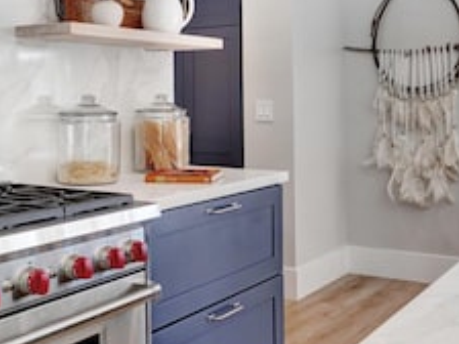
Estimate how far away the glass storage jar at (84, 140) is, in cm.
260.7
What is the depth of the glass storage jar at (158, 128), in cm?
292.8
